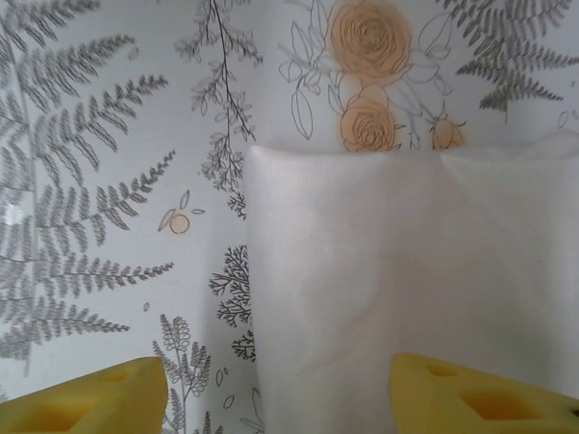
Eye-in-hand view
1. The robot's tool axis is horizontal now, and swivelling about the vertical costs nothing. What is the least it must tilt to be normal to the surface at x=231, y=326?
90 deg
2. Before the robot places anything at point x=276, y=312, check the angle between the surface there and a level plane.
45 deg
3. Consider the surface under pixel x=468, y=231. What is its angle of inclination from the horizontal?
7 deg
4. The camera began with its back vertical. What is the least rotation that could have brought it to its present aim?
75 deg
